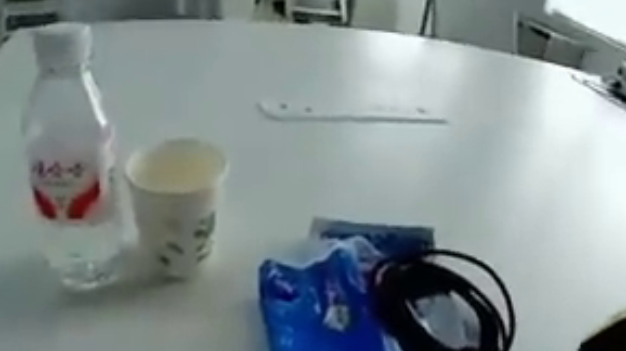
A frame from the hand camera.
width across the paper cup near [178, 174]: 5 cm
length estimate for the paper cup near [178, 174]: 9 cm
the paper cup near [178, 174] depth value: 31 cm
